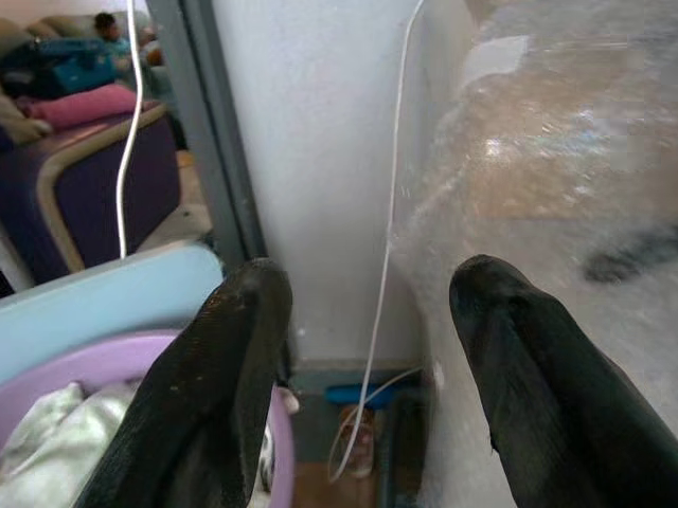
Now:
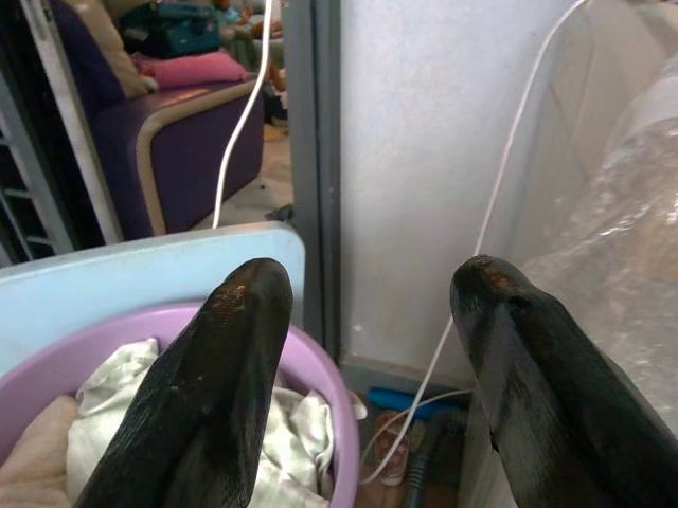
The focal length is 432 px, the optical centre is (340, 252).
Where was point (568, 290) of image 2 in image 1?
[430, 243]
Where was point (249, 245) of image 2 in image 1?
[161, 268]
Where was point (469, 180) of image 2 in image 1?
[375, 169]
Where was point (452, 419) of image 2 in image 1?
[408, 400]
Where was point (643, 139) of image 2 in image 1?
[461, 101]
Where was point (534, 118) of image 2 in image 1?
[419, 101]
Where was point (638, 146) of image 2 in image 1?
[458, 107]
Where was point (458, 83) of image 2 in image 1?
[344, 79]
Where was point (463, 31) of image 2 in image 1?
[338, 30]
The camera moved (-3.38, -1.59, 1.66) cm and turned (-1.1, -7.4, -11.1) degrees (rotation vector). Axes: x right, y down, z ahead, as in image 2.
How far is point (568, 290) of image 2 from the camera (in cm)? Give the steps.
In image 1: (430, 243)
Lens distortion: small
With the camera's turn undone = (430, 243) rotated by (1.1, 7.4, 11.1) degrees = (491, 258)
Parallax in x = 491 - 568 = -77 px
Pixels from centre = 491 - 340 = 151 px
Depth = (focal length * move right - pixels from centre * move ahead) / parallax = (432 * (-3.38) - 151 * 1.66) / (-77) = (-1460.16 - 250.66) / (-77) = -1710.82 / (-77) = 22.2 cm
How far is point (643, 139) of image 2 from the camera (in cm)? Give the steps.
In image 1: (461, 101)
Lens distortion: small
With the camera's turn undone = (461, 101) rotated by (1.1, 7.4, 11.1) degrees = (554, 117)
Parallax in x = 554 - 643 = -89 px
Pixels from centre = 554 - 340 = 214 px
Depth = (focal length * move right - pixels from centre * move ahead) / parallax = (432 * (-3.38) - 214 * 1.66) / (-89) = (-1460.16 - 355.24) / (-89) = -1815.4 / (-89) = 20.4 cm
